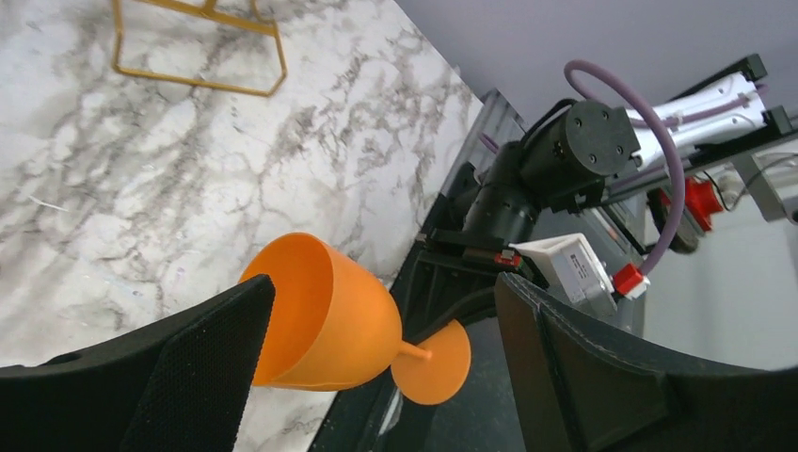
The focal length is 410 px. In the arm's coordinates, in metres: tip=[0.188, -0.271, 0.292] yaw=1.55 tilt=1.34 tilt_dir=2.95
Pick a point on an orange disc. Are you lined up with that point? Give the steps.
Orange disc: pixel (430, 379)
Going straight down, the gripper lands at: (201, 355)
Offset right in the image ≈ 0.146 m
Offset up in the image ≈ -0.020 m
Image right, in the arm's axes = (cos(yaw), sin(yaw)) = (cos(1.55), sin(1.55)) = (0.021, 1.000)
Image up, in the arm's axes = (-sin(yaw), cos(yaw)) = (-1.000, 0.021)
Move = offset right × image right + offset up × image up = 0.146 × (0.021, 1.000) + (-0.020) × (-1.000, 0.021) = (0.023, 0.146) m
New position = tip + move = (0.188, -0.271) + (0.023, 0.146) = (0.211, -0.125) m
Distance to move = √(0.023² + 0.146²) = 0.148 m
Lined up (within 0.02 m)? 0.148 ≥ 0.02, so no
